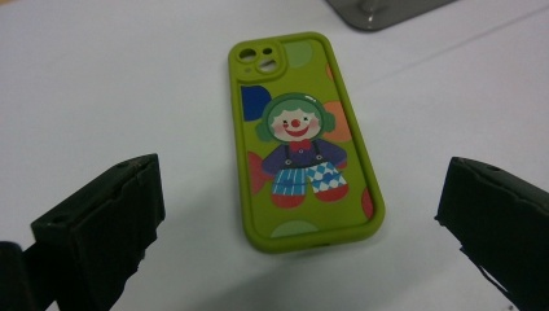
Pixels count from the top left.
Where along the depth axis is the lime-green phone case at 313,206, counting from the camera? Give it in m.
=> Close to 0.151m.
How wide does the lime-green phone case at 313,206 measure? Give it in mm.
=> My estimate is 73mm.
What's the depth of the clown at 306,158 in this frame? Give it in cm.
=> 16.4cm.
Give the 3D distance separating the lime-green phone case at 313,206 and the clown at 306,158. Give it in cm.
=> ~2.9cm
